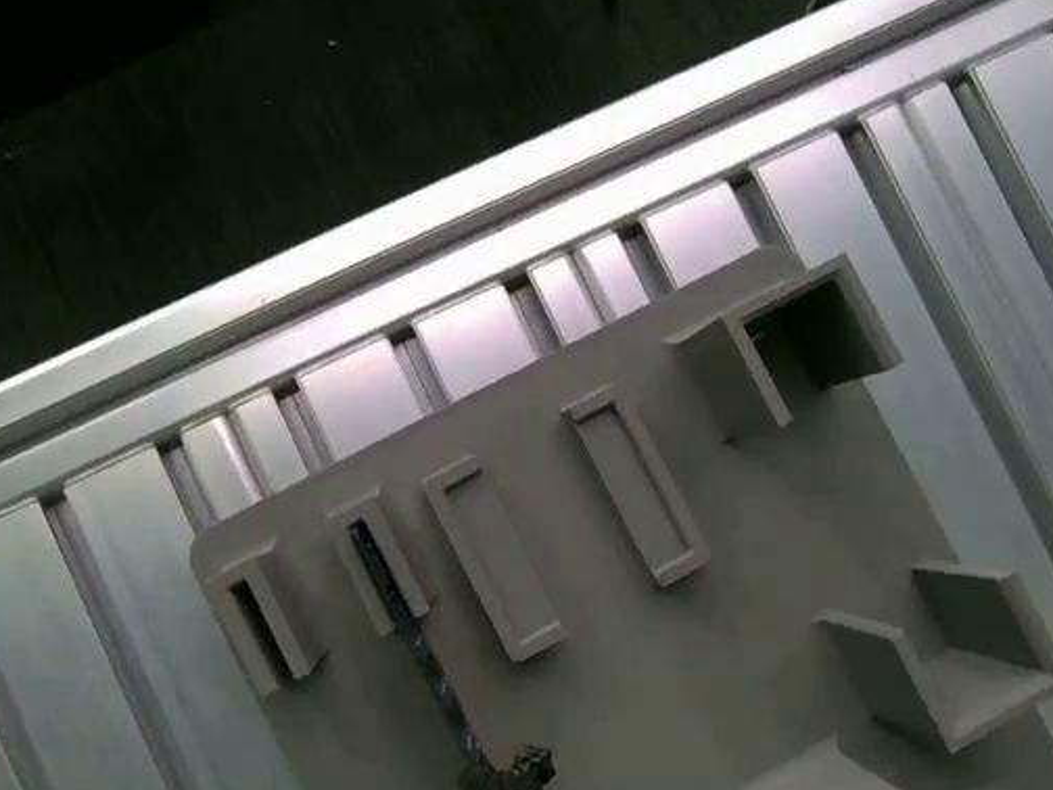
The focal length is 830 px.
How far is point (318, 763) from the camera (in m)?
0.244
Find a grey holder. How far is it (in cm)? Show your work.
Location: (993, 665)
Edge pixels: (861, 697), (1033, 607)
Apparent size = √((1033 − 861)² + (697 − 607)²) = 194 px
Real size ≈ 5.2 cm
Distance = focal length × real size / apparent size = 830 × 5.2 / 194 = 22.2 cm
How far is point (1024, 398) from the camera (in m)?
0.258
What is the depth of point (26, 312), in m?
1.032
